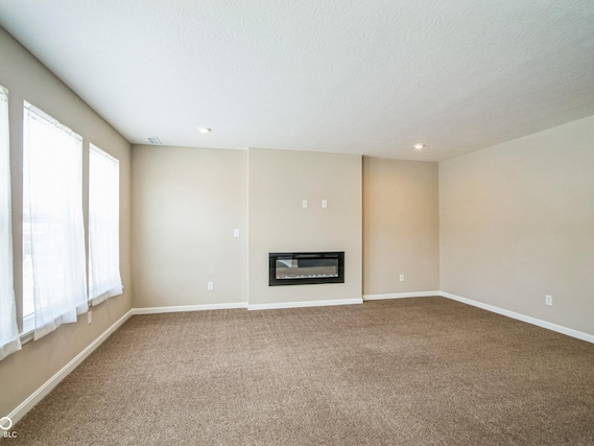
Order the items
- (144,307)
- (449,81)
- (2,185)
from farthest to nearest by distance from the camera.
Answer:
1. (144,307)
2. (449,81)
3. (2,185)

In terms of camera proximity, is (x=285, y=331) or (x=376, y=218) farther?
(x=376, y=218)

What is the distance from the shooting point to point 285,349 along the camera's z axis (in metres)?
3.01

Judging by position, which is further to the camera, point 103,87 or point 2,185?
point 103,87

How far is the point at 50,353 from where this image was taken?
229 centimetres

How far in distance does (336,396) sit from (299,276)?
8.29 ft

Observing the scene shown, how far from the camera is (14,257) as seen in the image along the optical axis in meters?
1.90

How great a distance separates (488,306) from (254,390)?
396 centimetres

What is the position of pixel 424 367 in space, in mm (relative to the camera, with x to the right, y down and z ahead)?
(1179, 1331, 2585)

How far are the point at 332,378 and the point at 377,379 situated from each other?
379 millimetres

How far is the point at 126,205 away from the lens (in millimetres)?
4156

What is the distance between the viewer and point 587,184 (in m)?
3.18

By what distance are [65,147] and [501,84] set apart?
3812 millimetres

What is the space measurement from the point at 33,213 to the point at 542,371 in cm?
435

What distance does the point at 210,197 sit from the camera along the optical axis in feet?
14.9

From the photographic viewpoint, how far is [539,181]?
3672 mm

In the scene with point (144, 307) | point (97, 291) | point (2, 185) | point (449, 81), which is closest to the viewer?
point (2, 185)

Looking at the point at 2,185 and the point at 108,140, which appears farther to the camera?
the point at 108,140

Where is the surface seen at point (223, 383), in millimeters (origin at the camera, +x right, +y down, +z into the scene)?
(-600, 1327, 2345)

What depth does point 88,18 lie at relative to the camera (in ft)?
5.53

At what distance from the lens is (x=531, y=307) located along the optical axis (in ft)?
12.3

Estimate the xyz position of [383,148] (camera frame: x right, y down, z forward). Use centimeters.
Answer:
(140, -119, 451)

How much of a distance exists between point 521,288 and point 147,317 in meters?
5.35
